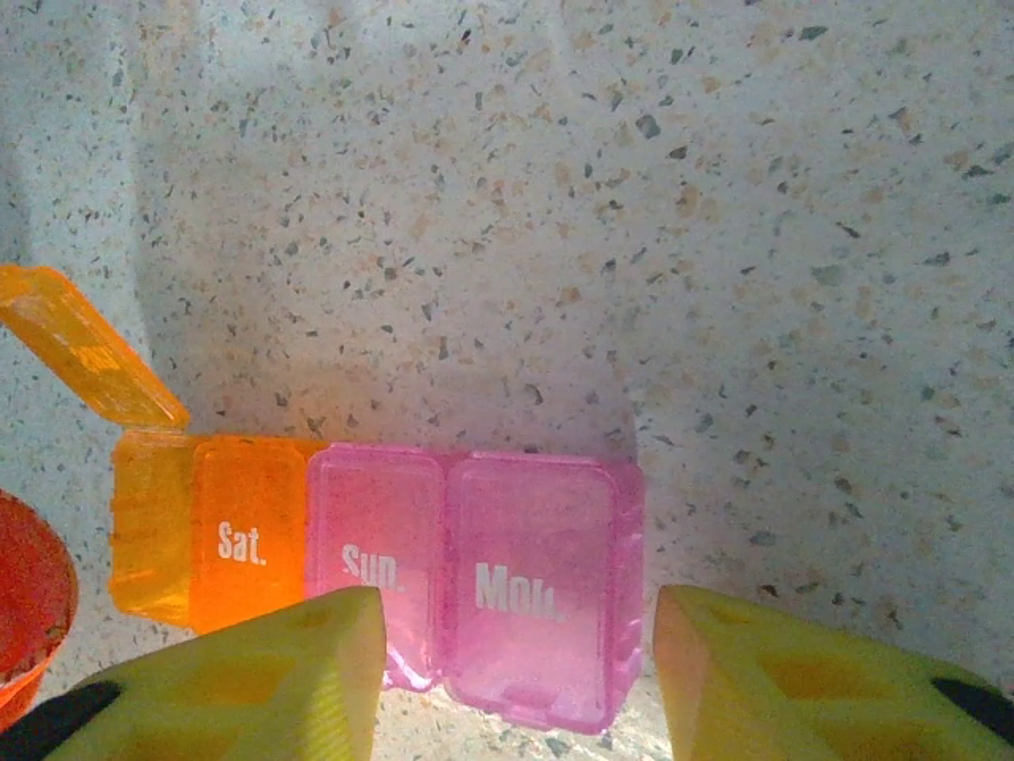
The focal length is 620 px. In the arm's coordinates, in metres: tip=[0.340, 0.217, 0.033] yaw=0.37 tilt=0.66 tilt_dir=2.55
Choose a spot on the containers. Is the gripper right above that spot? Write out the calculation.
Containers: at (381, 554)
Going straight down, the gripper lands at: (523, 613)
Offset right in the picture: about -0.025 m
Offset up in the picture: about 0.008 m
Picture right, in the arm's axes = (cos(yaw), sin(yaw)) = (cos(0.37), sin(0.37)) = (0.932, 0.362)
Picture up, in the arm's axes = (-sin(yaw), cos(yaw)) = (-0.362, 0.932)
Move = offset right * picture right + offset up * picture up = -0.025 * (0.932, 0.362) + 0.008 * (-0.362, 0.932) = (-0.026, -0.002) m
Goal = tip + move = (0.340, 0.217) + (-0.026, -0.002) = (0.314, 0.215) m
Distance to move = sqrt((-0.026)^2 + (-0.002)^2) = 0.026 m
Lined up (within 0.02 m)? 0.026 >= 0.02, so no
